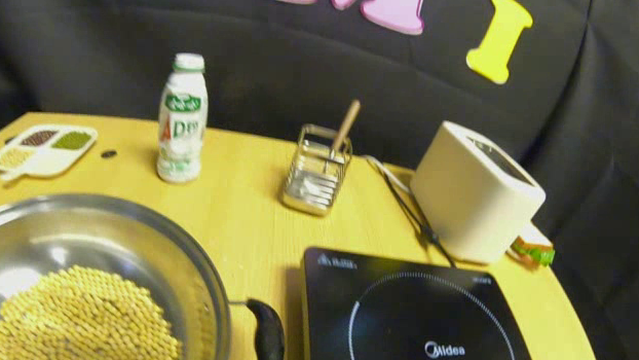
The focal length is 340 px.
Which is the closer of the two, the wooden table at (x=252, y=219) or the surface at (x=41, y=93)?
the wooden table at (x=252, y=219)

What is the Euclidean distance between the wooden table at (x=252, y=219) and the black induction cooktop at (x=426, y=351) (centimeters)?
27.9 centimeters

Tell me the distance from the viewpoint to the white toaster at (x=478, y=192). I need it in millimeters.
430 millimeters

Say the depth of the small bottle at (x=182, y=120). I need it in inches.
15.4 inches

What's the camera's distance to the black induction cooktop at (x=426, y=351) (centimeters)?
24.0 centimeters

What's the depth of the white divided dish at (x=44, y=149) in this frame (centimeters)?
39.0 centimeters

